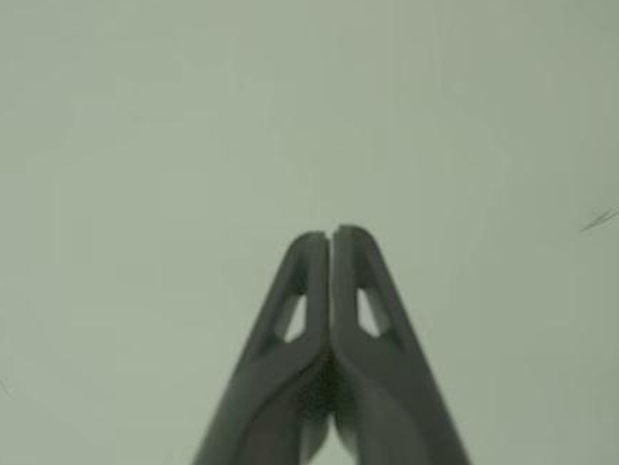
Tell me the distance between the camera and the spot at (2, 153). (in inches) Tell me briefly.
Somewhere near 19.8 inches.
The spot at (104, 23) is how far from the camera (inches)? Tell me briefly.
It's roughly 18.4 inches from the lens.
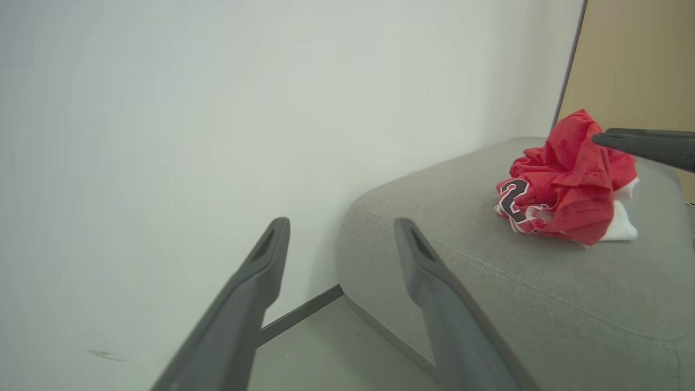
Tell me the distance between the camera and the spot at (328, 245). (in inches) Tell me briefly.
Somewhere near 26.1 inches.
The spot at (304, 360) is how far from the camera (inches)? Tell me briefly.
It's roughly 22.0 inches from the lens.
